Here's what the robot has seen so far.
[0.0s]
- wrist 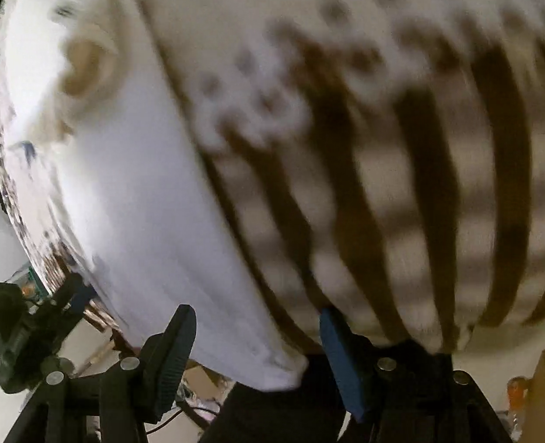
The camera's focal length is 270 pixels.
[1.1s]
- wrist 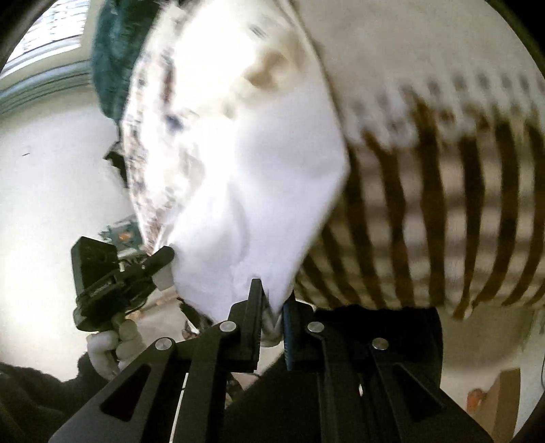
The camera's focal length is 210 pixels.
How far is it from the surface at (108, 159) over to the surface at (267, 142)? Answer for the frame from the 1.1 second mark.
80.1 in
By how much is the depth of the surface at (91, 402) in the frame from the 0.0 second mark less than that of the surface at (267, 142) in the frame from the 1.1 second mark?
2.9 in
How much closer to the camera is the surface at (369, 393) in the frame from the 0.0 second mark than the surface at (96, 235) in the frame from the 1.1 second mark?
53.9 in
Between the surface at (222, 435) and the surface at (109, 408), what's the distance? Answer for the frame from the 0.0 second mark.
9.7 in
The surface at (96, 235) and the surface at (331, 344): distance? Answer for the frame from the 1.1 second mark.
85.3 in
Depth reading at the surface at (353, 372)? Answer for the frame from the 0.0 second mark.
3.2 in
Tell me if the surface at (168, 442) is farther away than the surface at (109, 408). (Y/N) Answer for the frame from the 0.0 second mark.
Y
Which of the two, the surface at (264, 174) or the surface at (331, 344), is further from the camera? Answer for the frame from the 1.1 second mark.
The surface at (264, 174)
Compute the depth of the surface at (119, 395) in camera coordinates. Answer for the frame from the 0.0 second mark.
2.3 in
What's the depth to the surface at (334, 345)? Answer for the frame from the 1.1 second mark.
2.6 in
